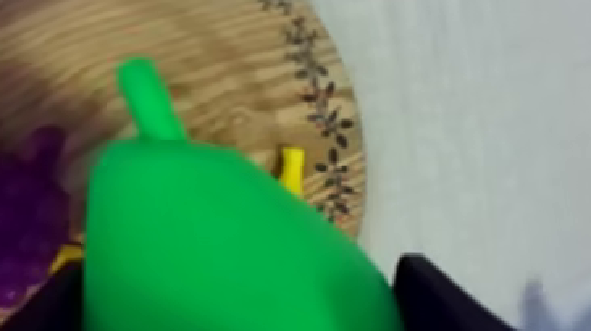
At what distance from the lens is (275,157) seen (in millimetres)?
376

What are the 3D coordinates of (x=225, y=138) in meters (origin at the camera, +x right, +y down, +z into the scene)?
(-0.041, -0.016, 0.364)

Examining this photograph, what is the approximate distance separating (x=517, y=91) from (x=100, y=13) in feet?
1.000

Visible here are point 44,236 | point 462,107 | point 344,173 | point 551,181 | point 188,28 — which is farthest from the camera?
point 551,181

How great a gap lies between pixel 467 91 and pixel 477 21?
2.02 inches

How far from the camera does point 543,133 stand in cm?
46.8

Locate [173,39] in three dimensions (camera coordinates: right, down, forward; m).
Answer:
(-0.068, -0.071, 0.343)

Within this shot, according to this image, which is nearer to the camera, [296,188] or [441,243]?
[296,188]

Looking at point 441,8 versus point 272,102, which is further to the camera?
point 441,8

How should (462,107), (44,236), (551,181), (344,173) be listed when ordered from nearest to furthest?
(44,236) → (344,173) → (462,107) → (551,181)

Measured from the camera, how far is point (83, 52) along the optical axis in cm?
32.5

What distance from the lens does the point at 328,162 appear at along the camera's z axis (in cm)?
38.4

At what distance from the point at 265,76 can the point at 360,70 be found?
68 mm

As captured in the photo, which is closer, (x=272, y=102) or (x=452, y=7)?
(x=272, y=102)

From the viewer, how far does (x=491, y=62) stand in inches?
17.32

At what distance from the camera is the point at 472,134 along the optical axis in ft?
1.439

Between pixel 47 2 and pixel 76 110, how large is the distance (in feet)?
0.204

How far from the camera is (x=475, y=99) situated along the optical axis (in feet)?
1.433

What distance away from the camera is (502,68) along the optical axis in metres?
0.445

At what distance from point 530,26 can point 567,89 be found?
0.212ft

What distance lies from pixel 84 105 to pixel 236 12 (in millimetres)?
101

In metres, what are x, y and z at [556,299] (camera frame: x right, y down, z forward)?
(0.227, 0.114, 0.498)

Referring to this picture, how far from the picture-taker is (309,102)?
375 mm
